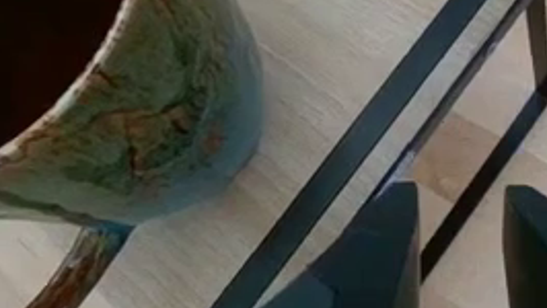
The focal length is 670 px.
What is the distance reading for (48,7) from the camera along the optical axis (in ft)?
0.789

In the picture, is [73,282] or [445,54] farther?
[73,282]

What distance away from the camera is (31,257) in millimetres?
469

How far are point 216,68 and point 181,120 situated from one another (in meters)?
0.019

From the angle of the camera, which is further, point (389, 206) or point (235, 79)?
point (235, 79)

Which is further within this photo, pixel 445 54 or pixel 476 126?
pixel 476 126

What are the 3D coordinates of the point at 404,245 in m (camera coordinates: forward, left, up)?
(0.082, -0.016, -0.011)

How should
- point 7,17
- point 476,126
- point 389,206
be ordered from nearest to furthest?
point 389,206, point 7,17, point 476,126

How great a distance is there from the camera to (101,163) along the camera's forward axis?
0.179 metres

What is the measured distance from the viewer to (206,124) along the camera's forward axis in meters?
0.204

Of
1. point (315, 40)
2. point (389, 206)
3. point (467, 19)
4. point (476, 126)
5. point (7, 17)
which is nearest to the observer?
point (389, 206)

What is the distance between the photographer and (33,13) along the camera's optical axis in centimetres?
24.0

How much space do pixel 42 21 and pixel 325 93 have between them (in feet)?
0.334

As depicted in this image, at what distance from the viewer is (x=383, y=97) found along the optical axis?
21.5cm

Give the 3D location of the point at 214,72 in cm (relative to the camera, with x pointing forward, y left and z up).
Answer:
(19.9, 1.6, 2.4)

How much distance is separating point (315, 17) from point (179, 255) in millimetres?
106

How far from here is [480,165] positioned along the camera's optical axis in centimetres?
37.2

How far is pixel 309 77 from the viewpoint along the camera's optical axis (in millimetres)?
265

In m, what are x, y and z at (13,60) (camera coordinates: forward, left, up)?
(0.242, 0.085, 0.032)

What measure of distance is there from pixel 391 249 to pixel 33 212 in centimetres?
13.5

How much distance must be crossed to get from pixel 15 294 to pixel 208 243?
251mm

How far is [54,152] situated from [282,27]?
133 mm

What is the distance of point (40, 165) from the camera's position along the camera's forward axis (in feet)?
0.547
